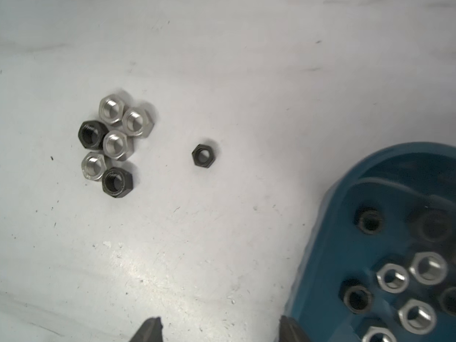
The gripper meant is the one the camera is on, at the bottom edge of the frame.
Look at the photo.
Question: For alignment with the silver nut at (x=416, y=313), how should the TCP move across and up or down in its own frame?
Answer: right 14.7cm, down 7.5cm

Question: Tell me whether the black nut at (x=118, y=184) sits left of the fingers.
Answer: yes

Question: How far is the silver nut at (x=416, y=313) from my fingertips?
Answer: 17.9cm

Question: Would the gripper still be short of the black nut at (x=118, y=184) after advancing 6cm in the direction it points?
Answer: yes

